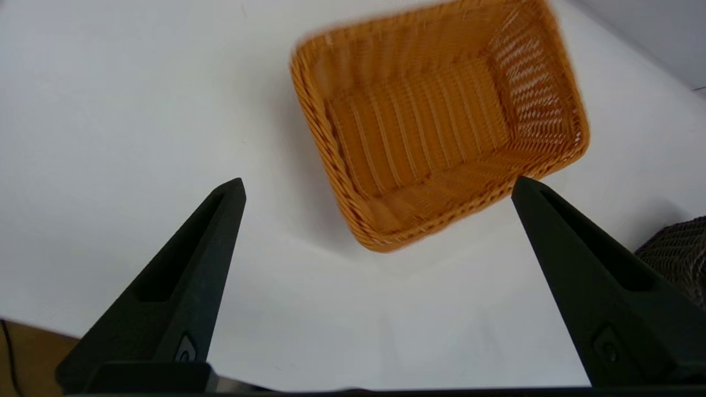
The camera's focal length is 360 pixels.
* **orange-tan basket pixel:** 440,127
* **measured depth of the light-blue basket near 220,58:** Not in view
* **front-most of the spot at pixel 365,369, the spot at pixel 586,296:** The spot at pixel 586,296
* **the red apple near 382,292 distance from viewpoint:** Not in this picture
